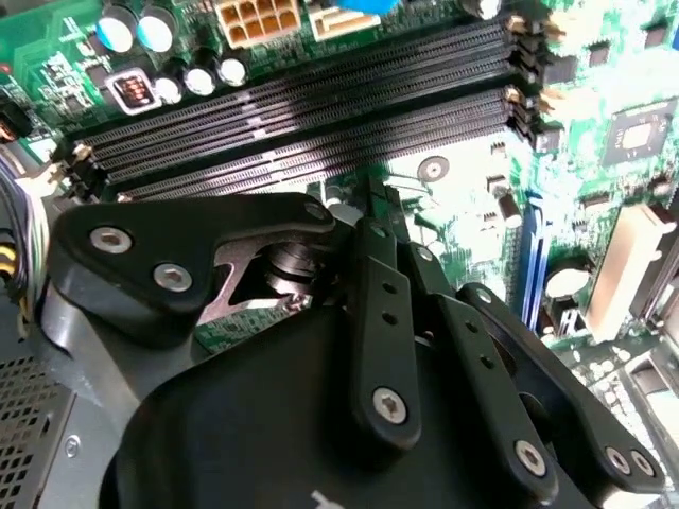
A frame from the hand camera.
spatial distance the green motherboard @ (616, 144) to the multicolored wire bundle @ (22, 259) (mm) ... 209
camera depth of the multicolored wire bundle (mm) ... 140
